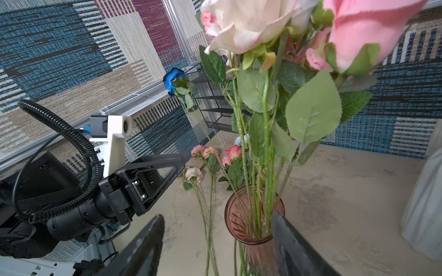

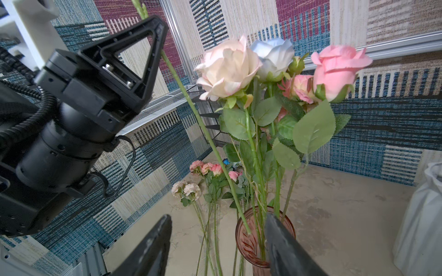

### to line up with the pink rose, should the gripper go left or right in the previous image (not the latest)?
right

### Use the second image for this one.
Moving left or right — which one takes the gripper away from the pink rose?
left

